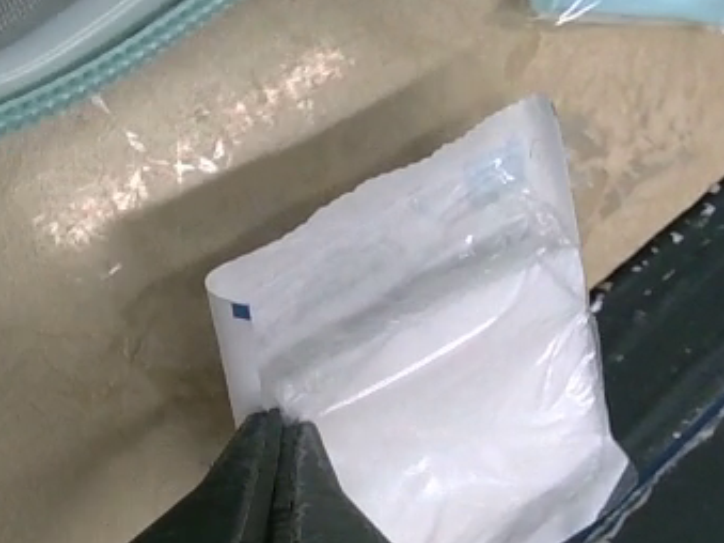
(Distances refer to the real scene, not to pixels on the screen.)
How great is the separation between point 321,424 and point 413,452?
0.024 m

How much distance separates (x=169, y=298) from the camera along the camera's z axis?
17.2 centimetres

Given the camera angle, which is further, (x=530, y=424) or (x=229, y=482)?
(x=530, y=424)

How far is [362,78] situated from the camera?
0.184m

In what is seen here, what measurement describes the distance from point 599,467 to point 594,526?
6.1 cm

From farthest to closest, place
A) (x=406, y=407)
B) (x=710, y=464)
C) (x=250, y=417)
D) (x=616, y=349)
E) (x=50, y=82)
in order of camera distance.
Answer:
(x=710, y=464), (x=616, y=349), (x=406, y=407), (x=250, y=417), (x=50, y=82)

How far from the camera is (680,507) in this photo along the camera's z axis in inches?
10.36

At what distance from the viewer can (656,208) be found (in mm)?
241

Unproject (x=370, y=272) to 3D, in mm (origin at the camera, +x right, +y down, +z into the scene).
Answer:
(1, 0, 154)

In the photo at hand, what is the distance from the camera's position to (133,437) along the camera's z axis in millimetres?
173

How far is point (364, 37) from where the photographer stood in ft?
0.600

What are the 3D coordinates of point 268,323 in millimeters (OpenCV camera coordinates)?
(-17, 9, 145)

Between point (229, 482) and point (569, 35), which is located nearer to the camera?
point (229, 482)

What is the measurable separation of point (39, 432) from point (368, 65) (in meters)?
0.104

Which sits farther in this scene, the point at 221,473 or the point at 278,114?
the point at 278,114

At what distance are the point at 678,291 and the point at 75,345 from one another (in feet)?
0.565

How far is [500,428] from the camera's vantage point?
175 millimetres

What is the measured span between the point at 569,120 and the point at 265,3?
0.088 metres

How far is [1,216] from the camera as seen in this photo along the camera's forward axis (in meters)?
0.152

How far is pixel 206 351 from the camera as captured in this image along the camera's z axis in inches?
7.01

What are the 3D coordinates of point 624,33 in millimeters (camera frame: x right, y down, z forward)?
(68, -62, 221)

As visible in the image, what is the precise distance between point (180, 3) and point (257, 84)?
0.094 m

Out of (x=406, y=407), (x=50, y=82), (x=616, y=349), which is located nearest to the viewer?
(x=50, y=82)
